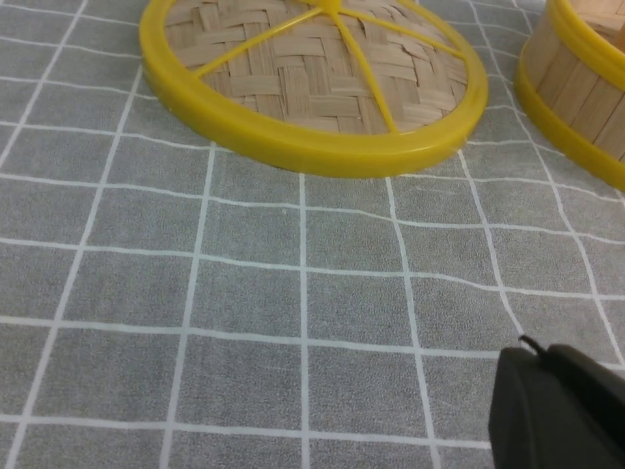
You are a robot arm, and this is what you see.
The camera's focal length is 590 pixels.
Estimate the camera's range to the surface at (8,175). Estimated at 26.7 cm.
For this image, is the camera closer to the surface at (58,305) or not, when compared with the surface at (616,148)? Yes or no? Yes.
What distance is the surface at (291,359) from the camera at? That's 22.8 cm.
From where this photo was taken, how far away is the surface at (491,271)? The depth is 28.3 cm.
Distance of the surface at (45,310) from the lens? I'd estimate 22.2 cm.
how far is it the surface at (8,175) to the surface at (491,271) That's roughly 22.8 cm.
Any idea how far the surface at (58,305) is from the surface at (356,320)? Around 11.8 cm.
Camera distance of the surface at (356,320)? The camera is 24.7 cm from the surface at (356,320).
